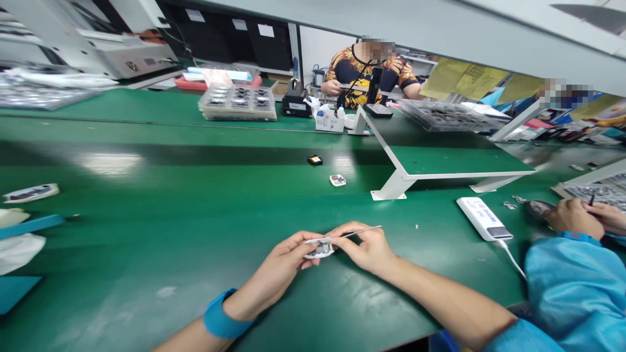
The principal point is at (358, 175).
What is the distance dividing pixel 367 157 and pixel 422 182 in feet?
0.730

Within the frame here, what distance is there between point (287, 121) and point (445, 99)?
64.5cm

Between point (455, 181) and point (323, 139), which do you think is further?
point (323, 139)

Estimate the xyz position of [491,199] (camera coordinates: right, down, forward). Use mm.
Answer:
(432, 102, 502)

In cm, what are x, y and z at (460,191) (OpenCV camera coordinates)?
(33.6, 6.9, 50.6)

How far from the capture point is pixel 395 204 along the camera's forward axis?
412mm

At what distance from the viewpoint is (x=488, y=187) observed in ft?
1.681

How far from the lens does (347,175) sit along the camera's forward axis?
0.475 metres

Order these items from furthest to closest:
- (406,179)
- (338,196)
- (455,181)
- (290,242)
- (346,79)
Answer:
(346,79) → (455,181) → (338,196) → (406,179) → (290,242)

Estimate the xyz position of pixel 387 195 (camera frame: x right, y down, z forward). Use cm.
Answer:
(7.4, 6.6, 39.3)

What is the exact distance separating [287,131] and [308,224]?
0.491 m

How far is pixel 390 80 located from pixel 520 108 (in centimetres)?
82.5

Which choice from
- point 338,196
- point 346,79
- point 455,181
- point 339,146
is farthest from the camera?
point 346,79

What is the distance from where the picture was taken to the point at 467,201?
0.435 metres

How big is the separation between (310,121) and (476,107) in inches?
33.25

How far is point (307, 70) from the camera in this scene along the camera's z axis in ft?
7.059

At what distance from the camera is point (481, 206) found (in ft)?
1.415

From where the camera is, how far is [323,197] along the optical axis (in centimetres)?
39.5

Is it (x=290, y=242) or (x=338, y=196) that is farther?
(x=338, y=196)

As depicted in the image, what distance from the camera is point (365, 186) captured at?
17.33 inches

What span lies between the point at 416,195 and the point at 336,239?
29.9cm

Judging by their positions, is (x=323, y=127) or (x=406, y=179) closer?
(x=406, y=179)

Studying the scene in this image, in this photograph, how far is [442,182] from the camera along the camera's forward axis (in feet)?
1.636
